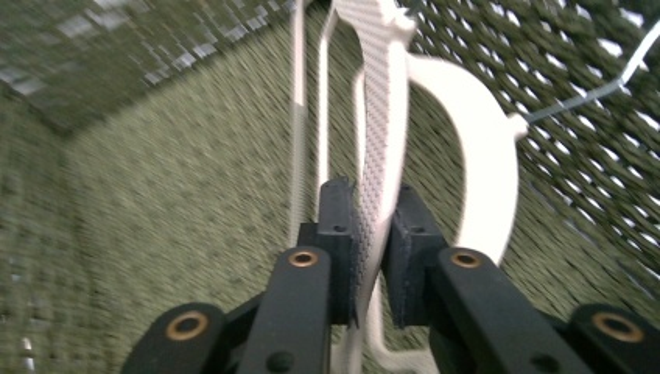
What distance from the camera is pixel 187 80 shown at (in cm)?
27.5

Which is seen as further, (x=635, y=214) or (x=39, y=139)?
(x=39, y=139)

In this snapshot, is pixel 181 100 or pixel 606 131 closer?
pixel 606 131

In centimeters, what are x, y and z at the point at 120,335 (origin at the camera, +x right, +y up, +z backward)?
(-11.9, -8.4, -19.1)

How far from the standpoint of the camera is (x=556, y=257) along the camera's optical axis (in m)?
0.18

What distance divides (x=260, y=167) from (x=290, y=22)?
14.2cm

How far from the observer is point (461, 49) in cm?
18.9

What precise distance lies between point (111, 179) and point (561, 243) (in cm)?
29.1

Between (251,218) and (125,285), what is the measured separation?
0.281ft

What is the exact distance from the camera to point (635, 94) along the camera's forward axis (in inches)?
4.92

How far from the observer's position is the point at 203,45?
0.904ft

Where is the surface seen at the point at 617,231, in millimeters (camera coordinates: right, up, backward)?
(144, -22, -168)

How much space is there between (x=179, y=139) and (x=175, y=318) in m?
0.22

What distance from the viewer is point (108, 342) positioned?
0.19 metres

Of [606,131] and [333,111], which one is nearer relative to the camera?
[606,131]

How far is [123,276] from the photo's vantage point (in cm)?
20.7

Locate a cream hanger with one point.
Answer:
[382,117]

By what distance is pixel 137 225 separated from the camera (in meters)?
0.22
